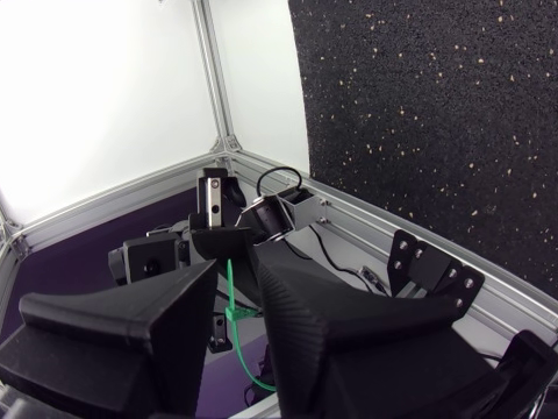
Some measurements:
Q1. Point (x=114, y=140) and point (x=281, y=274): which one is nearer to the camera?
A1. Point (x=281, y=274)

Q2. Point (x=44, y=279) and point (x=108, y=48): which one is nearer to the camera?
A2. Point (x=108, y=48)

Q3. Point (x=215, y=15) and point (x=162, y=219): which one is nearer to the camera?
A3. Point (x=215, y=15)

